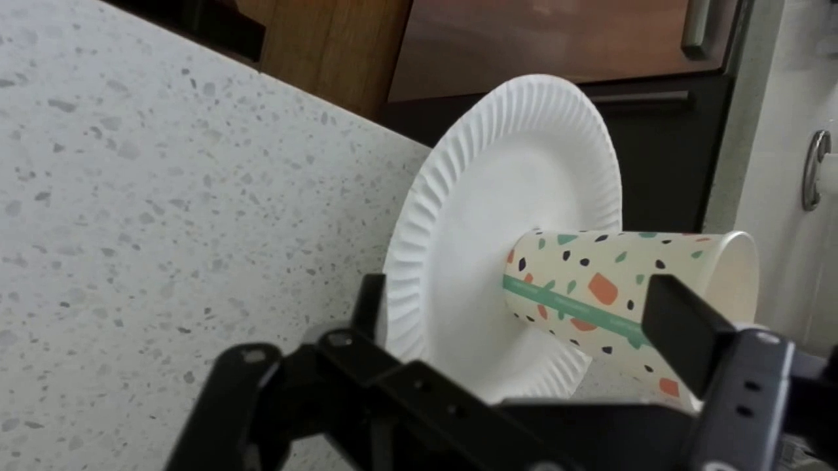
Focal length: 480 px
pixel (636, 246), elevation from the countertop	3.0 inches
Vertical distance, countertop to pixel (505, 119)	0.7 inches
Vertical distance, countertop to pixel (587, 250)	2.0 inches
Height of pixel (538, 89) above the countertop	0.8 inches
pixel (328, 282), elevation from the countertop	0.0 inches
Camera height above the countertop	7.0 inches
